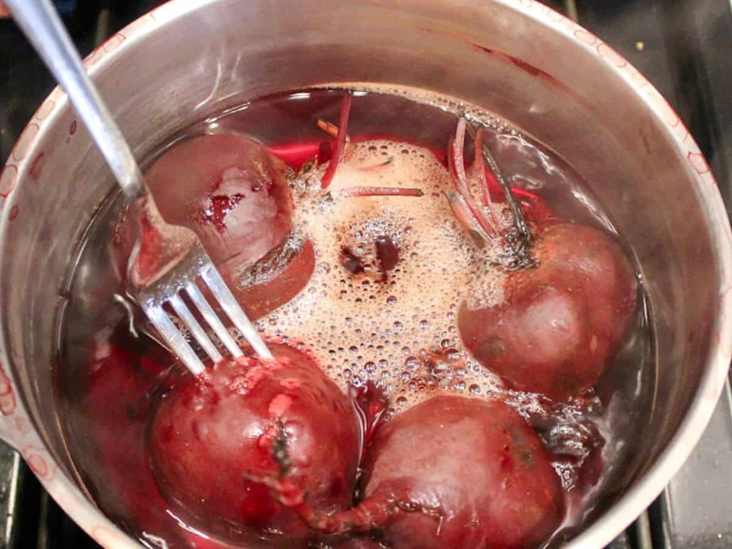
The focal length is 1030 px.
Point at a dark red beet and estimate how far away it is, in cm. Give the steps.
Pixel: (230, 217)
Opposite edges: (167, 151), (300, 289)
Size in pixels = √((300 - 167)² + (289 - 151)²) = 192 px
Physical size ≈ 7.3 cm
Distance from the camera = focal length · physical size / size in pixels = 1030 · 7.3 / 192 = 39.2 cm
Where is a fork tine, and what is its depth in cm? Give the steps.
Pixel: (234, 310)
Opposite edges: (204, 267), (267, 358)
Size in pixels = √((267 - 204)² + (358 - 267)²) = 111 px
Physical size ≈ 4.0 cm
Distance from the camera = focal length · physical size / size in pixels = 1030 · 4.0 / 111 = 37.1 cm
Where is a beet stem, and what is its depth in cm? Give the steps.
Pixel: (507, 193)
Opposite edges: (471, 124), (529, 244)
Size in pixels = √((529 - 471)² + (244 - 124)²) = 133 px
Physical size ≈ 5.4 cm
Distance from the camera = focal length · physical size / size in pixels = 1030 · 5.4 / 133 = 41.8 cm
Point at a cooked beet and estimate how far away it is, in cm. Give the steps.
Pixel: (556, 314)
Opposite edges: (501, 376), (619, 246)
Size in pixels = √((619 - 501)² + (376 - 246)²) = 176 px
Physical size ≈ 6.6 cm
Distance from the camera = focal length · physical size / size in pixels = 1030 · 6.6 / 176 = 38.6 cm
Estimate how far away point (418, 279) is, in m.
0.416
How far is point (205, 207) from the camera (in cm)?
38.3
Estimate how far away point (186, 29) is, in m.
0.395
